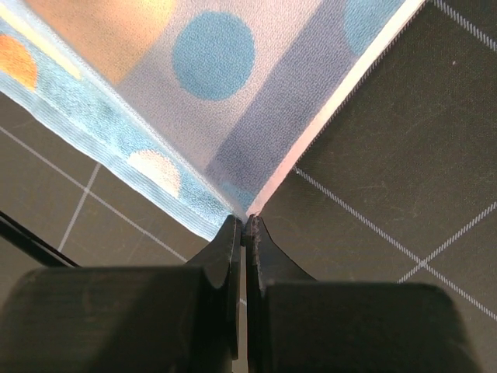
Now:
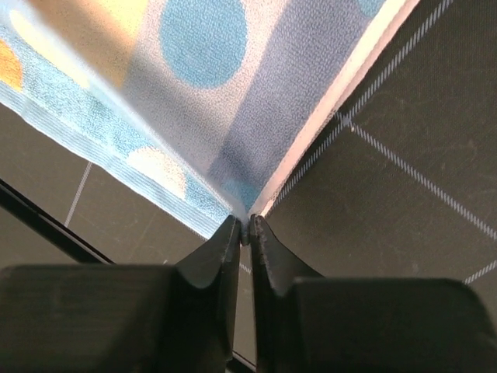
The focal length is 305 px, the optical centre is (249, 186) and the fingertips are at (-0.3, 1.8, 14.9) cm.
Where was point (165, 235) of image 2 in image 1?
[149, 257]
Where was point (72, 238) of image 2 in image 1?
[64, 262]
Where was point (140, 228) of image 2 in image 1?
[127, 252]
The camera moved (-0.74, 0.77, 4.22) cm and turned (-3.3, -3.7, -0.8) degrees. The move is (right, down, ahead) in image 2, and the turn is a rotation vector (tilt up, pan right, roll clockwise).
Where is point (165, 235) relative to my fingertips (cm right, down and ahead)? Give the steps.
In image 1: (149, 257)
Lens distortion: small
Without the rotation = (149, 257) rotated by (3.3, 3.7, 0.8) degrees = (171, 236)
Shift in x = 171 - 165 = 6 px, too small to triangulate
Estimated depth ≈ 20.3 cm
Right of the camera = (x - centre x) × depth / focal length = (165 - 249) × 20.3 / 305 = -5.6 cm
Down from the camera = (y - centre y) × depth / focal length = (235 - 186) × 20.3 / 305 = 3.3 cm
From the fingertips = (right, down, depth) - fingertips = (-5.6, 3.3, 20.3) - (-0.3, 1.8, 14.9) = (-5.3, 1.5, 5.4) cm
Between the fingers? no
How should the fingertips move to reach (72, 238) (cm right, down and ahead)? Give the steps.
In image 1: (64, 262)
Lens distortion: small
Without the rotation = (64, 262) rotated by (3.3, 3.7, 0.8) degrees = (91, 239)
Shift in x = 91 - 72 = 19 px
Pixels from centre = 91 - 249 = -158 px
Depth = (focal length × move right - pixels from centre × move ahead) / shift = (305 × (-0.74) - (-158) × 4.22) / 19 = (-225.7 - (-666.76)) / 19 = 441.06 / 19 = 23.2 cm
Right of the camera ≈ -13.6 cm
Down from the camera ≈ 4.1 cm
From the fingertips = (right, down, depth) - fingertips = (-13.6, 4.1, 23.2) - (-0.3, 1.8, 14.9) = (-13.3, 2.3, 8.3) cm
Between the fingers? no
